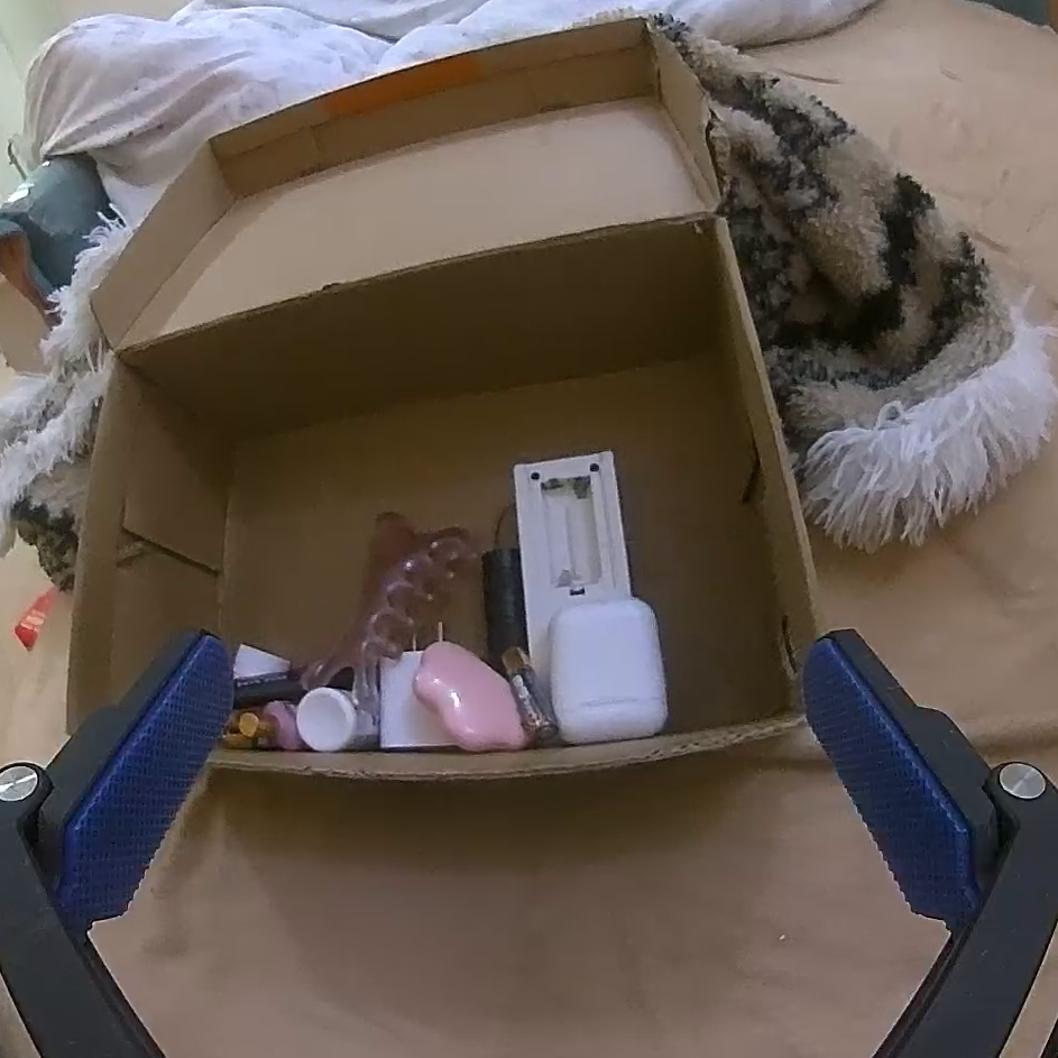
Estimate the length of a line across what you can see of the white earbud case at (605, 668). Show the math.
Actual size ≈ 4.2 cm
Opposite edges: (547, 677), (662, 661)
Size in the image = sqrt((662 - 547)^2 + (677 - 661)^2) = 116 px
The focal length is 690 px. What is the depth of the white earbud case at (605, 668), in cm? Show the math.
Depth = focal length * actual size / size in the image = 690 * 4.2 / 116 = 25.0 cm
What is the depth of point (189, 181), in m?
0.365
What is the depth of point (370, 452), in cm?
35.0
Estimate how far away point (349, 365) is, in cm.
31.5
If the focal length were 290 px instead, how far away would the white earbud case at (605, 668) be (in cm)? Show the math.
Depth = focal length * actual size / size in the image = 290 * 4.2 / 116 = 10.5 cm
